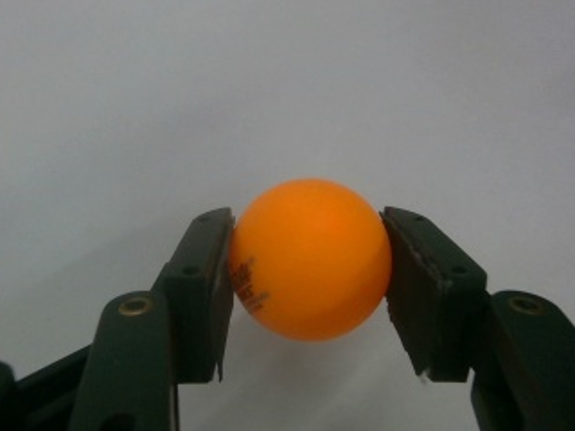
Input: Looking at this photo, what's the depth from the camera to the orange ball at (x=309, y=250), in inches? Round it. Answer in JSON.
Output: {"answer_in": 3}
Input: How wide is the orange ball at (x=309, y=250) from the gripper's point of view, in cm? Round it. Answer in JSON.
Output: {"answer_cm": 3}
